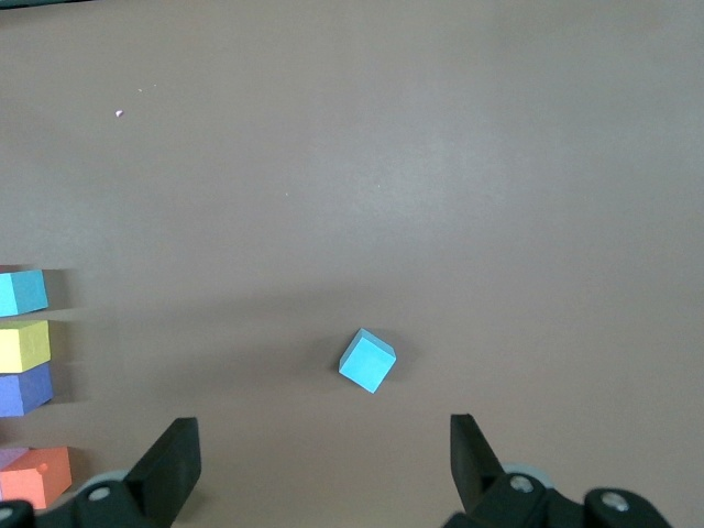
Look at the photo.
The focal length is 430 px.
true distance the light blue cube near (367, 360) to the yellow block near (25, 349) - 48.7 cm
the light blue cube near (367, 360) - width - 6.5 cm
distance camera to the yellow block near (25, 349) - 60.0 cm
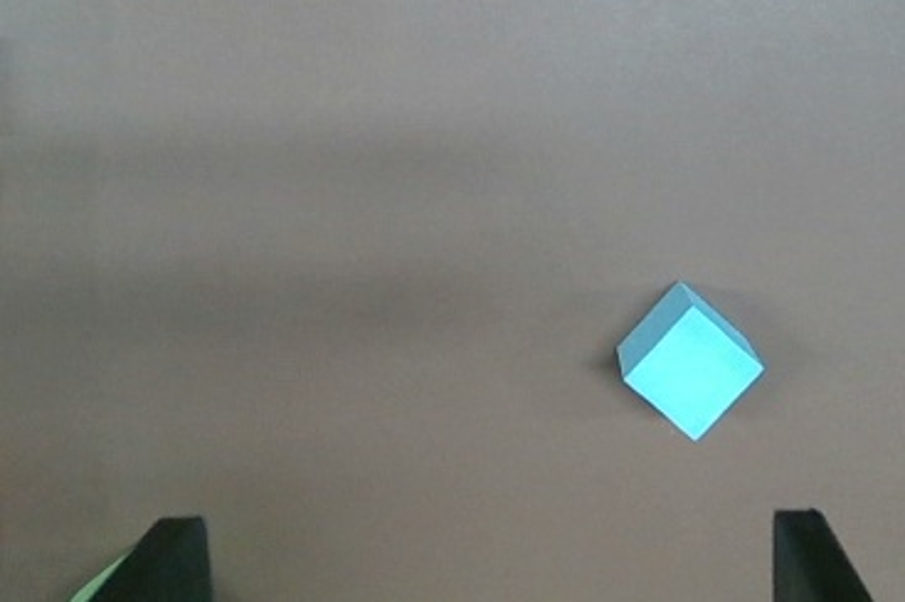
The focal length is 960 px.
distance camera to the light blue cube near (686, 358) - 56.1 cm
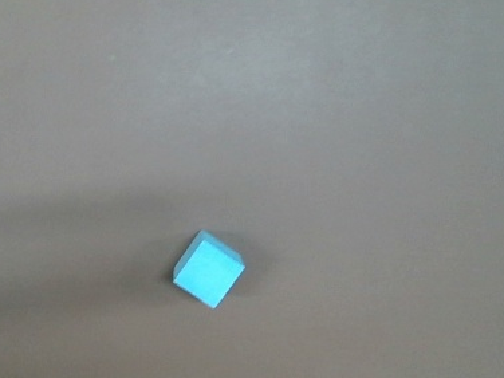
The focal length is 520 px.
distance camera to the light blue cube near (209, 267) - 59.7 cm
